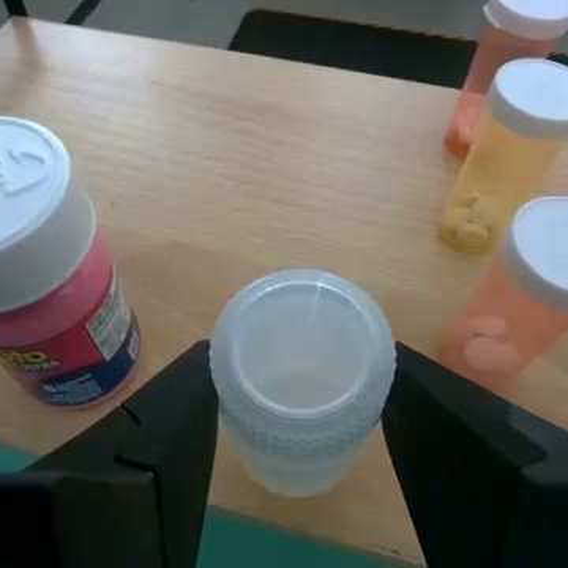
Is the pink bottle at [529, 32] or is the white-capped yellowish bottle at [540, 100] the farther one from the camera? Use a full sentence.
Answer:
Ranking the pink bottle at [529, 32] and the white-capped yellowish bottle at [540, 100] by depth, the farther comes out as the pink bottle.
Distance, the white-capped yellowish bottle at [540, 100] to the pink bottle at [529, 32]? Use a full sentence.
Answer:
The direct distance between the white-capped yellowish bottle at [540, 100] and the pink bottle at [529, 32] works out to 4.1 centimeters.
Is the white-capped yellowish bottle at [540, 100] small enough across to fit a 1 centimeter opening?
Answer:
No.
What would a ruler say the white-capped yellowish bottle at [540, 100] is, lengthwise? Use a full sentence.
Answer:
In the real world, the longest dimension of the white-capped yellowish bottle at [540, 100] is about 6.4 centimeters.
